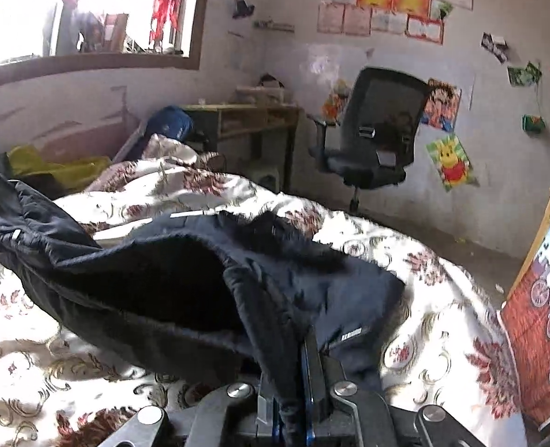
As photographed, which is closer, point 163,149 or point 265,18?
point 163,149

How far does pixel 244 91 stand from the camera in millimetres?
1873

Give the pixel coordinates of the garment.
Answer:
[183,281]

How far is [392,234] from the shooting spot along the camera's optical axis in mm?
743

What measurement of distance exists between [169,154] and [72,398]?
3.031 feet

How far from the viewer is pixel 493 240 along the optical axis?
1791 millimetres

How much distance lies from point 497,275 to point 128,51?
8.302 ft

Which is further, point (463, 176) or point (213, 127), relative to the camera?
point (463, 176)

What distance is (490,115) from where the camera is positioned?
4.985 feet

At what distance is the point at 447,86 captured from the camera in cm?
160.3

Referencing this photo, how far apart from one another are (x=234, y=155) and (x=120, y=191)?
1487 mm

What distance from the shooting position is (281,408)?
70 mm

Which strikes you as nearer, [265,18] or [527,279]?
[527,279]

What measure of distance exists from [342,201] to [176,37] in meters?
1.710

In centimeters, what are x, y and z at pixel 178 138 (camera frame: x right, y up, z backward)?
(-40.7, 36.7, -113.1)

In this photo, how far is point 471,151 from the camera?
1683mm

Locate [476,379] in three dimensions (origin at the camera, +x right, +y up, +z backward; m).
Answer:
(0.291, -0.215, -0.289)

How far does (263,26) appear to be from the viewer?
1.832 meters
